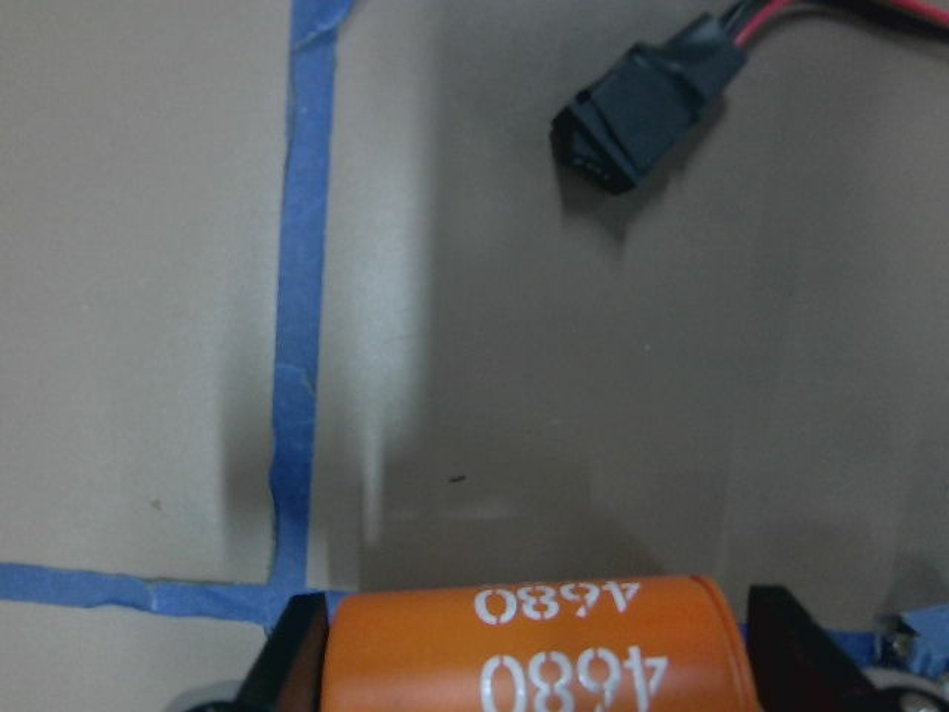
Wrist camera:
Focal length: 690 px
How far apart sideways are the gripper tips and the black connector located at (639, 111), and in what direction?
My estimate is 19 mm to the right.
